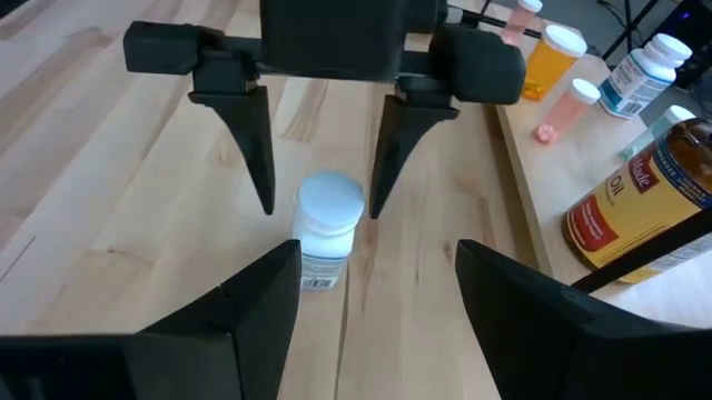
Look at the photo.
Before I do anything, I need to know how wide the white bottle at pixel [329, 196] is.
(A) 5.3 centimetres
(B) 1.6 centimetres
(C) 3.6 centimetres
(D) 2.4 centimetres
C
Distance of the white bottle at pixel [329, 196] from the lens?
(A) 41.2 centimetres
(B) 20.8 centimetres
B
